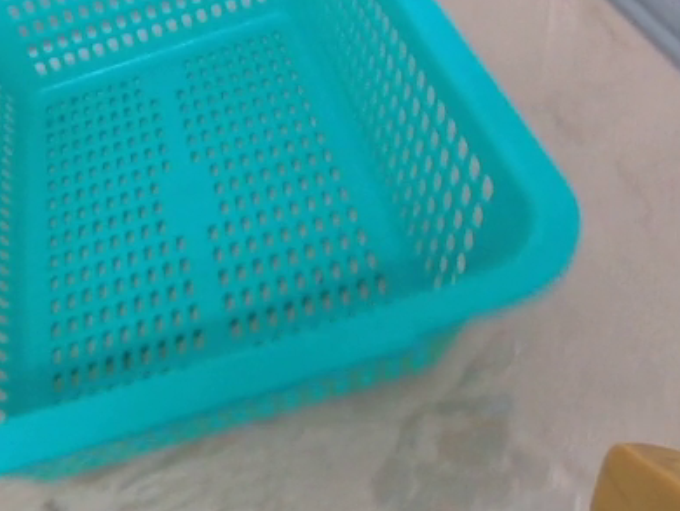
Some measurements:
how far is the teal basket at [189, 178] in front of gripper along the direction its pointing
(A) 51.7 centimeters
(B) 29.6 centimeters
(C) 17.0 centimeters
(B) 29.6 centimeters
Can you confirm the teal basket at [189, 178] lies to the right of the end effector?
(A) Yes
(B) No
(B) No
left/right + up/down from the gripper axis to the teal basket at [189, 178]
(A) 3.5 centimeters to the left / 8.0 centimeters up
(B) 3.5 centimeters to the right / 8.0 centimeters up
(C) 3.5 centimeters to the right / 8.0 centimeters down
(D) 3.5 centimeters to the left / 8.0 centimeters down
(D) 3.5 centimeters to the left / 8.0 centimeters down
